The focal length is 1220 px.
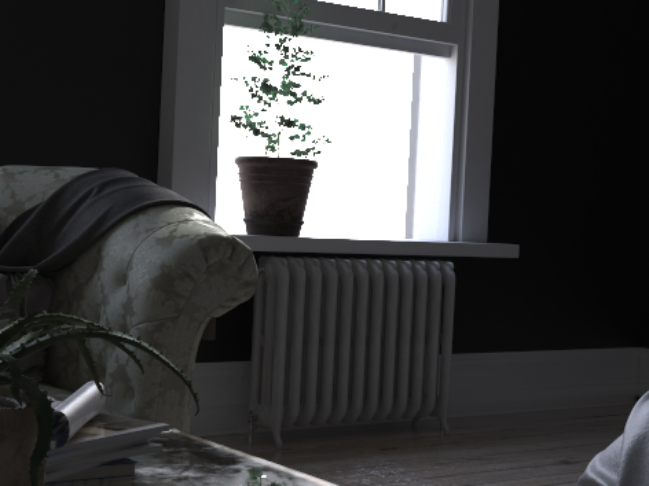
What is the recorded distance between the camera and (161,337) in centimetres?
344

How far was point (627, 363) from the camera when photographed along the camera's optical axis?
7108 millimetres

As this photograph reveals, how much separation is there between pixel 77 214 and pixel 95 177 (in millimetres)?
163

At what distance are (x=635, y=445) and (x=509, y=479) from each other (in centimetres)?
130

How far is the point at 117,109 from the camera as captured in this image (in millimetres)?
5153

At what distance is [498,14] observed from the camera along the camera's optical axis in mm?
6228

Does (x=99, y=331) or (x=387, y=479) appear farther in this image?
(x=387, y=479)

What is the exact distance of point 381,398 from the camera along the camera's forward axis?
5.79 m

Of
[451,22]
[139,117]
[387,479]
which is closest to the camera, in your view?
[387,479]

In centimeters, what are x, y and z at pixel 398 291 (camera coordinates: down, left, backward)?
(22, -34, -560)

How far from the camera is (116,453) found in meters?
1.94

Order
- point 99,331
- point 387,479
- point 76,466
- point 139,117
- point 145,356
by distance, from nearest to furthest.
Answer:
1. point 99,331
2. point 76,466
3. point 145,356
4. point 387,479
5. point 139,117

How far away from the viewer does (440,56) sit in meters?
6.12

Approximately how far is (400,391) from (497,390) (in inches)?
39.7

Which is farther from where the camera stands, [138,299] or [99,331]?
[138,299]

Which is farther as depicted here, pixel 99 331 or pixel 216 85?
pixel 216 85

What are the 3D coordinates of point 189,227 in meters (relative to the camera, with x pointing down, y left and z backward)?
(-0.05, 0.40, -3.62)

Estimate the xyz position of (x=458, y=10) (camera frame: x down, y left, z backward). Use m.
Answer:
(-1.17, -0.67, -6.11)

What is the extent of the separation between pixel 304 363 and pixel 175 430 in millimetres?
3001

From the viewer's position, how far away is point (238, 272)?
11.7ft

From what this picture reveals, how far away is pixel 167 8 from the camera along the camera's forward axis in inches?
206

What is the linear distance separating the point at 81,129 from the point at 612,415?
3.34 meters

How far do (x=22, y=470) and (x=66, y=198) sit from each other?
2558 mm
